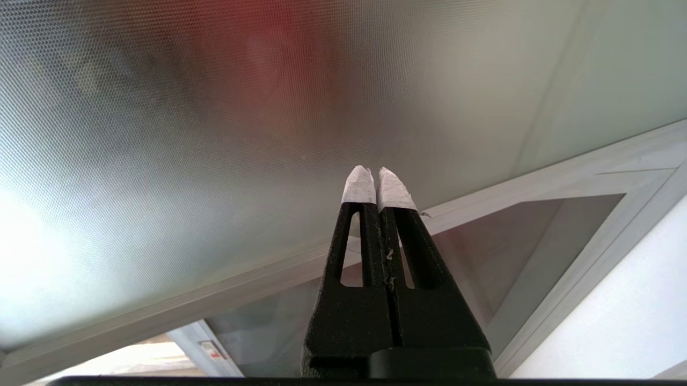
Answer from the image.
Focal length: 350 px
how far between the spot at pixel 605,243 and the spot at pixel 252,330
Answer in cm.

53.8 centimeters

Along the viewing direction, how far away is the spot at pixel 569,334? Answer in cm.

63.9 centimeters

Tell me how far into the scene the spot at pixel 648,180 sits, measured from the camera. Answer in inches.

15.0 inches

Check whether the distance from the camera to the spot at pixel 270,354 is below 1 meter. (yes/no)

yes

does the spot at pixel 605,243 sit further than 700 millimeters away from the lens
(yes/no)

no

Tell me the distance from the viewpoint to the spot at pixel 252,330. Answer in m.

0.567 meters

